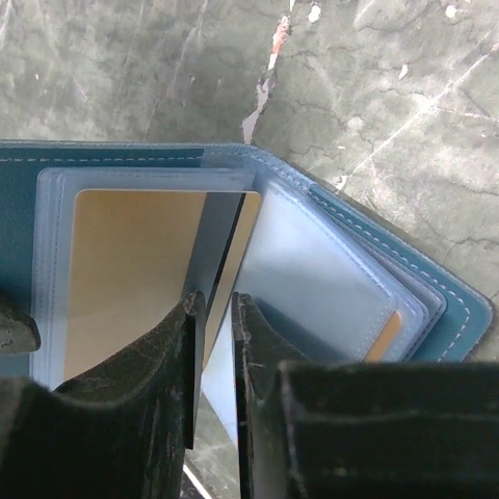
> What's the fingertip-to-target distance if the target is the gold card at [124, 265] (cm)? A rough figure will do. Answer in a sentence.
Measured from the fingertips, the gold card at [124, 265] is 4 centimetres away.
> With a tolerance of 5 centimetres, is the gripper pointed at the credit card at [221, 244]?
yes
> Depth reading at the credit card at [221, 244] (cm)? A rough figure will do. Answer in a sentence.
Relative to the camera, the credit card at [221, 244] sits at a depth of 14 centimetres.
